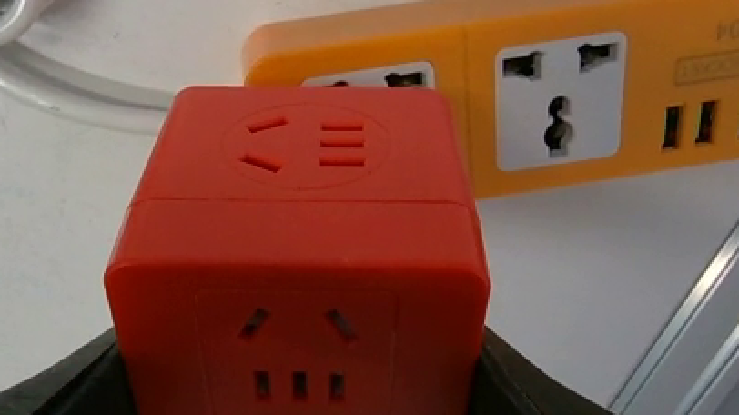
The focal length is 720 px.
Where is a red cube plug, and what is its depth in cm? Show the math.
Location: (297, 279)
Endpoints: (106, 284), (488, 292)
Size in the image = sqrt((488 - 106)**2 + (292 - 284)**2) = 382 px
True size ~ 5.8 cm
Distance from the camera = focal length * true size / size in the image = 720 * 5.8 / 382 = 10.9 cm
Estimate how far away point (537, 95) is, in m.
0.184
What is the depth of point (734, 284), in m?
0.280
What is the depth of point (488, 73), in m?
0.179
